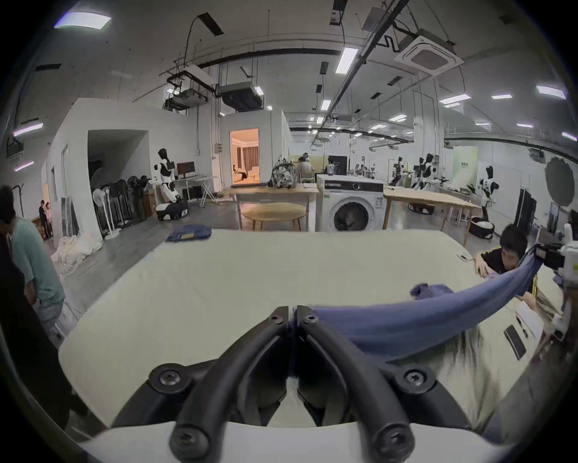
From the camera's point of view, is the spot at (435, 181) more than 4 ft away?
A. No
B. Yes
B.
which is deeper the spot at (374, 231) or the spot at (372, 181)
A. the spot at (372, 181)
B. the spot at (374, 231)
A.
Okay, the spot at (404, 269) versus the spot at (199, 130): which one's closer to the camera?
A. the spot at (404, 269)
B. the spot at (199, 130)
A.
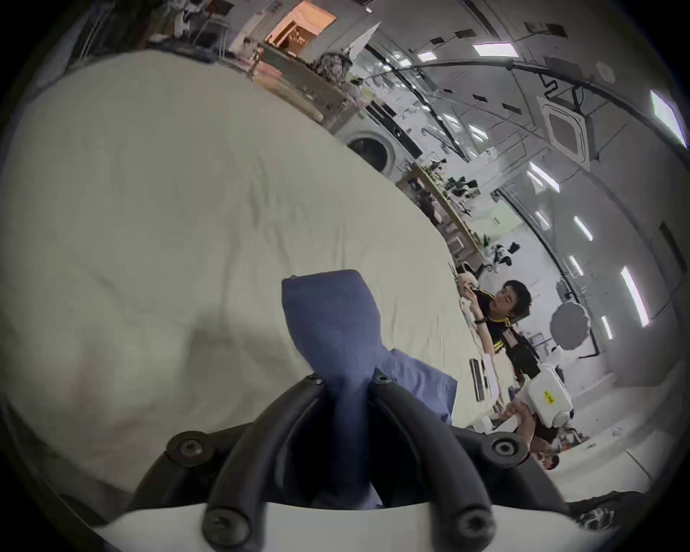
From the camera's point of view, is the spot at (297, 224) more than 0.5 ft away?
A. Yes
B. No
A.
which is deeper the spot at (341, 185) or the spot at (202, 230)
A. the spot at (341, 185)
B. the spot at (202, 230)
A.
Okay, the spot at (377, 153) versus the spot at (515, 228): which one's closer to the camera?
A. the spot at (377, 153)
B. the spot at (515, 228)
A.
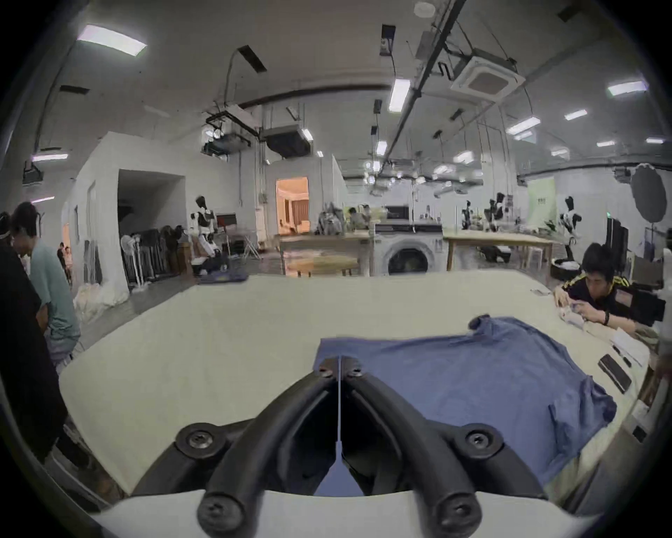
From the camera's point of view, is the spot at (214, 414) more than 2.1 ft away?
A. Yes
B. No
B.
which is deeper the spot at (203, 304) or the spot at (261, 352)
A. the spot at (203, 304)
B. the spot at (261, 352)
A.
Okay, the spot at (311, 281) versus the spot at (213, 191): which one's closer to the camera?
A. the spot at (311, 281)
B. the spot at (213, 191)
A.
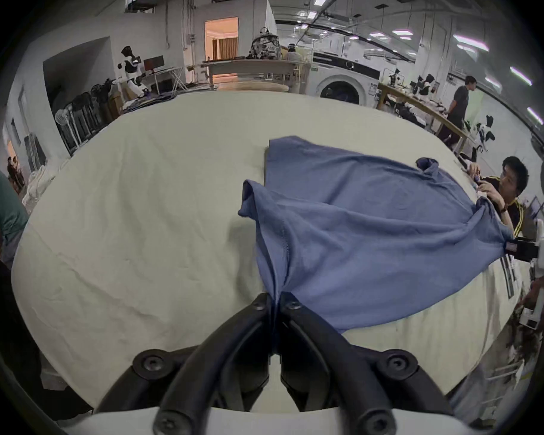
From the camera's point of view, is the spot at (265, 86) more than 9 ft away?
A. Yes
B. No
B.
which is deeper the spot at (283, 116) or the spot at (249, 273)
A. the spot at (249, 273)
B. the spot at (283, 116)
B.
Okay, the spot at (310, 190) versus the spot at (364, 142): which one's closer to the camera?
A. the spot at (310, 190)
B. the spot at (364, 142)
A.
